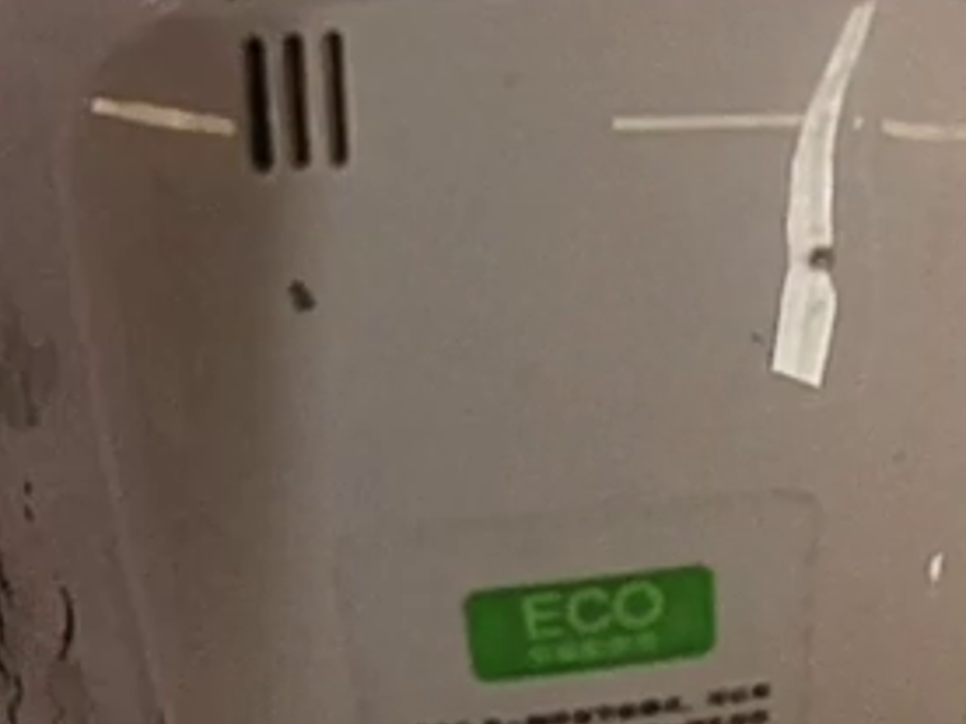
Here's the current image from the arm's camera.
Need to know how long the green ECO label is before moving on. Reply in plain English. Based on the photo, the length of the green ECO label is estimated at 14 millimeters.
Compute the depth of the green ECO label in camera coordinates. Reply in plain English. The green ECO label appears at a camera distance of 65 millimeters.
